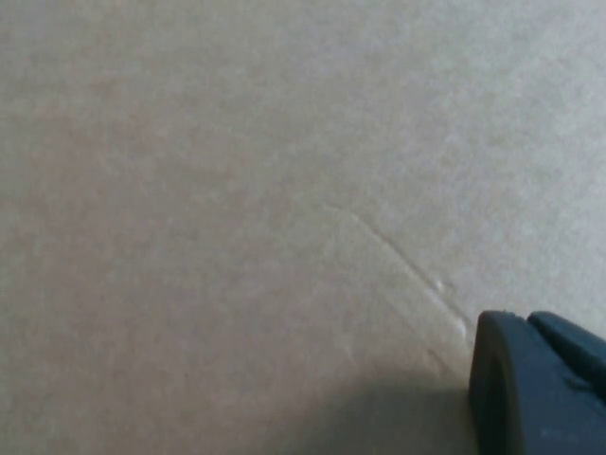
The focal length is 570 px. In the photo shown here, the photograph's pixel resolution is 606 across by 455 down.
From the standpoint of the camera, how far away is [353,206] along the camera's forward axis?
0.13 metres

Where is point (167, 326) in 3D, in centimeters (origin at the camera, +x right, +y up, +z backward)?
(-2.6, -1.8, -11.5)

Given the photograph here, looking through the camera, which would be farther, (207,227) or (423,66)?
(423,66)

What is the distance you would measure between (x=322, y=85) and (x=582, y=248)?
0.244 feet

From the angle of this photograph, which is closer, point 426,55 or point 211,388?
point 211,388

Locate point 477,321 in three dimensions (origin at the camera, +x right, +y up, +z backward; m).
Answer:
(0.038, -0.018, -0.122)

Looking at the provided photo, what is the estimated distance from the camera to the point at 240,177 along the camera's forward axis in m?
0.13

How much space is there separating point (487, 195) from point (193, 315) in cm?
7.4

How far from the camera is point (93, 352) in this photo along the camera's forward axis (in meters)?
0.11

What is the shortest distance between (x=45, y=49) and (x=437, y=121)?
3.98 inches

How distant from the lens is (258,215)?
12.9 centimetres

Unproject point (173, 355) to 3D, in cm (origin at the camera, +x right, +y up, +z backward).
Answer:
(-2.4, -2.4, -11.3)

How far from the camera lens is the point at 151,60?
0.15m

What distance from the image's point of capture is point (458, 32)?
0.16 metres

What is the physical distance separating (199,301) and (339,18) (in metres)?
0.09

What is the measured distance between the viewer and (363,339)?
11.8cm

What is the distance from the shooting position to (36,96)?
13.9cm

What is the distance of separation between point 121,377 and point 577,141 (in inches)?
4.84

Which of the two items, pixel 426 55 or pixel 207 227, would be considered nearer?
pixel 207 227

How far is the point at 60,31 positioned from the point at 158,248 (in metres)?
0.07

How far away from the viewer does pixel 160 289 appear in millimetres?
119
